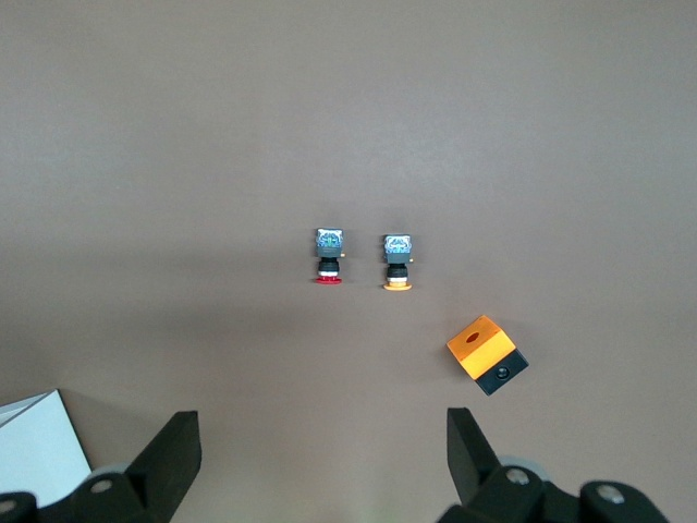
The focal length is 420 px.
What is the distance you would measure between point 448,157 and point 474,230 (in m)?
0.110

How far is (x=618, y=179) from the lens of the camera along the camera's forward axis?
59.6cm

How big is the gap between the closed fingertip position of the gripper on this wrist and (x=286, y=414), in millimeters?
516

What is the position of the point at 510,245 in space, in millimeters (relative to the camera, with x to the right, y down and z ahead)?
(230, -25, 608)

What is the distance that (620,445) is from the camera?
2.173ft

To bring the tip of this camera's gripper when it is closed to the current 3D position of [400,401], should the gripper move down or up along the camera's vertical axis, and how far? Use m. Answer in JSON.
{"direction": "down", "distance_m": 0.151}

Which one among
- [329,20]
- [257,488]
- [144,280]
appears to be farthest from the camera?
[257,488]

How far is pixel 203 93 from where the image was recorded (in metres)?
0.566

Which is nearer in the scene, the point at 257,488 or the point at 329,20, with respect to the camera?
the point at 329,20

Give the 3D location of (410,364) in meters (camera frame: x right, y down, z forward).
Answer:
(0.089, 0.152, 0.634)

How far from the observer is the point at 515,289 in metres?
0.618

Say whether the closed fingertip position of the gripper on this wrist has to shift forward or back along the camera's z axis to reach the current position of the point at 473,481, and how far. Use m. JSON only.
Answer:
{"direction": "back", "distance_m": 0.044}

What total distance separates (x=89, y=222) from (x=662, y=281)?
0.837 meters

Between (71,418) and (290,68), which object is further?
(71,418)

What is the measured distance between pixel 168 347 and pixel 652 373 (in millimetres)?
738

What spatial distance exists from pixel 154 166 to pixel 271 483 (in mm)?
510

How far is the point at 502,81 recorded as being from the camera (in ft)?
1.874

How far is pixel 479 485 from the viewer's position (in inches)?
4.54

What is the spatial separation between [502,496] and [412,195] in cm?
52.0

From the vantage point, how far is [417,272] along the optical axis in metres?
0.612

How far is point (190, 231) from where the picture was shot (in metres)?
0.596

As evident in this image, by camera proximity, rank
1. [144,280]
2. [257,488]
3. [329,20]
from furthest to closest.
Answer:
[257,488] → [144,280] → [329,20]

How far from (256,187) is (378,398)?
0.360 meters

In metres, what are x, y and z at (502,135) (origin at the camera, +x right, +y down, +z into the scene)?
(0.210, -0.177, 0.583)

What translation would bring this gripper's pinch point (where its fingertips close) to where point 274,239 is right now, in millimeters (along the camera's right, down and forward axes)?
(-97, -94, 436)

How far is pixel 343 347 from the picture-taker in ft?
2.058
